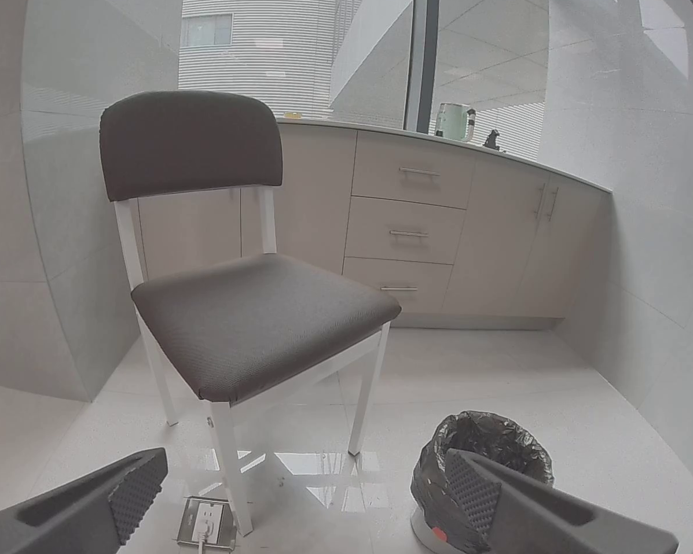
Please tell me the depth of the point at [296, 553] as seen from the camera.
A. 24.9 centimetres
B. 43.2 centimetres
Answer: B
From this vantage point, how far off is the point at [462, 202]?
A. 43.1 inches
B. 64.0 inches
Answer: A
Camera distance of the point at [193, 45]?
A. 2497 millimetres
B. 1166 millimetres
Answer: B
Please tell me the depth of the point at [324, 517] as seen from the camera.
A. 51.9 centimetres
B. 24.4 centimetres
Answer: A
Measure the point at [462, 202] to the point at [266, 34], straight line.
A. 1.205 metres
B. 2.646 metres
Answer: A
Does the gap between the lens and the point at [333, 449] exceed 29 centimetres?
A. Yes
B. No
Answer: A
